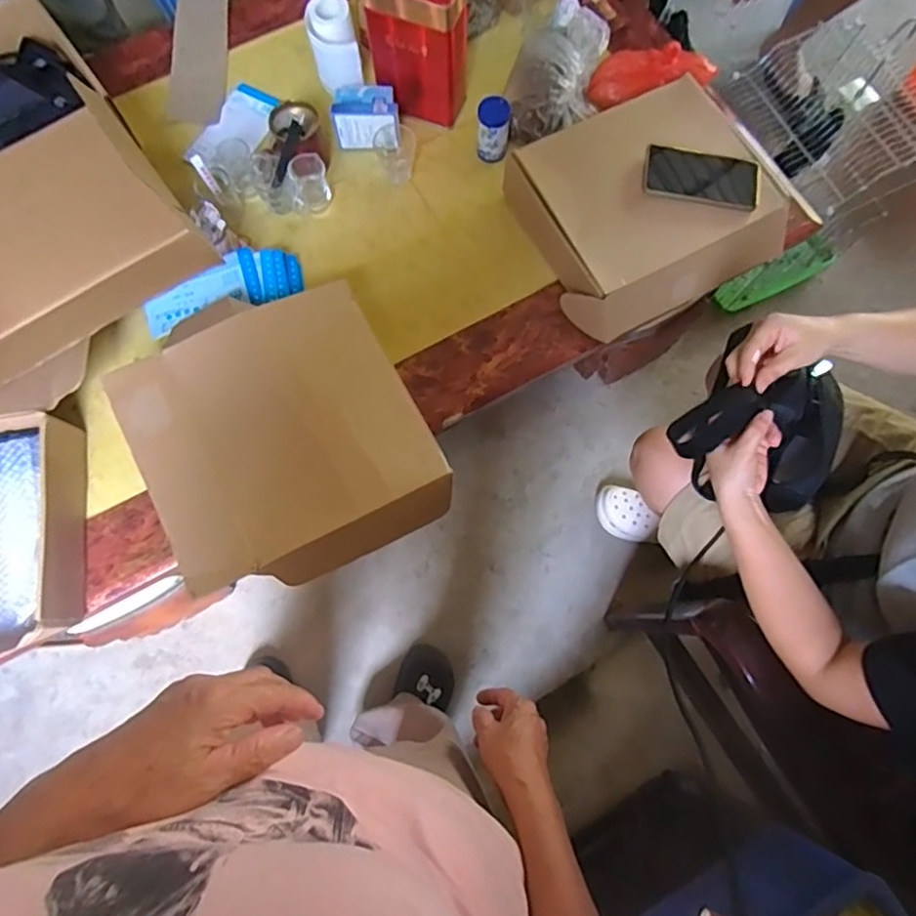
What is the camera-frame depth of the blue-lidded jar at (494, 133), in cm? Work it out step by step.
Edge pixels: (494, 95), (494, 163)
Real size parallel to the image plane ≈ 10.7 cm
Size in pixels = 163 − 95 = 68 px
Focal length ≈ 590 px
Depth = focal length × real size / size in pixels = 590 × 10.7 / 68 = 92.8 cm
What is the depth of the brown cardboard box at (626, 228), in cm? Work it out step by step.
Edge pixels: (563, 314), (786, 198)
Real size parallel to the image plane ≈ 37.3 cm
Size in pixels = √((786 − 563)² + (314 − 198)²) = 251 px
Depth = focal length × real size / size in pixels = 590 × 37.3 / 251 = 87.7 cm
